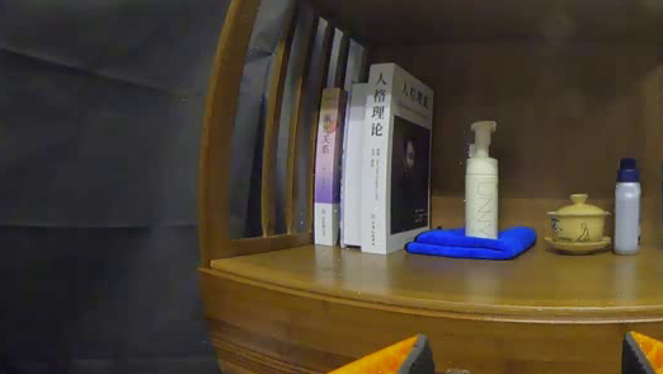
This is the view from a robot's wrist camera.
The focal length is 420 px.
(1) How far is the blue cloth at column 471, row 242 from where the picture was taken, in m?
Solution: 0.471 m
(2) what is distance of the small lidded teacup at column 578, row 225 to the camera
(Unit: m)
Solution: 0.437 m
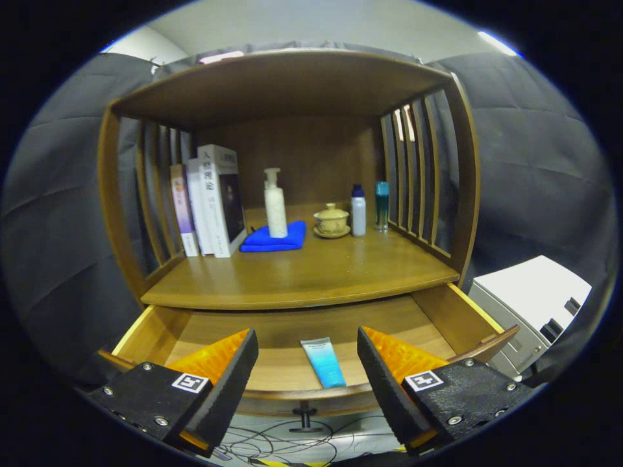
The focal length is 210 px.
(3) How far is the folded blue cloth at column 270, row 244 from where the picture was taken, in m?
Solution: 0.446 m
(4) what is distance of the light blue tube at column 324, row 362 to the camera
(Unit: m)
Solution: 0.255 m
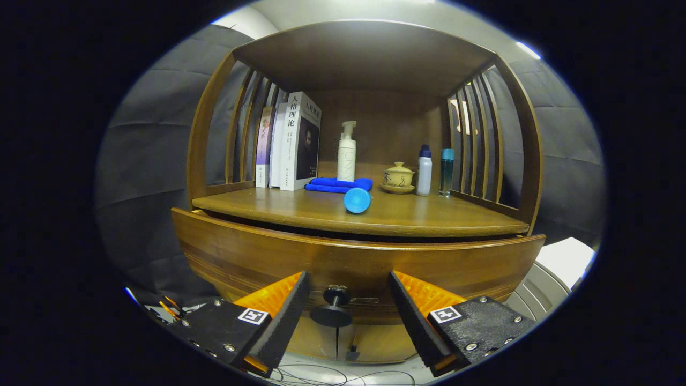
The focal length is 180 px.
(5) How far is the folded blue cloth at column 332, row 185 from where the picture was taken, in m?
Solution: 0.379 m
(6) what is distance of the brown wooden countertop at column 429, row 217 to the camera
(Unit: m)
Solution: 0.207 m
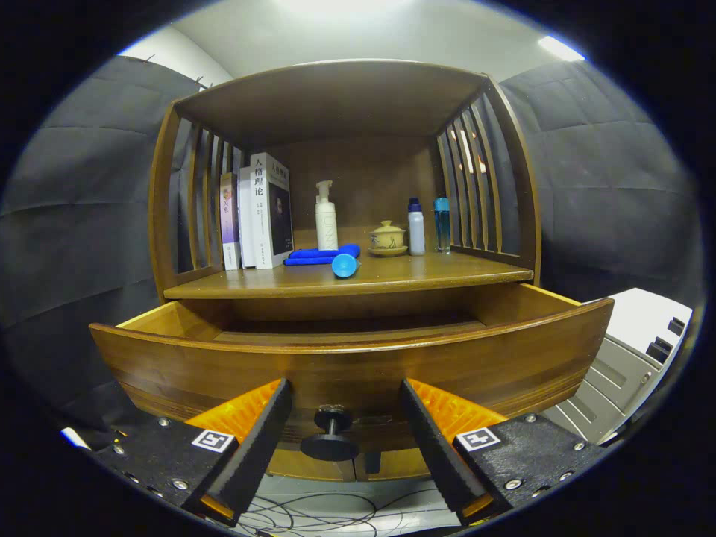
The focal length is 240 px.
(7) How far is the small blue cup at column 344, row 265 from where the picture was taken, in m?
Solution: 0.297 m
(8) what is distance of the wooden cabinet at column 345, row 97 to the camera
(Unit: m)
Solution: 0.353 m
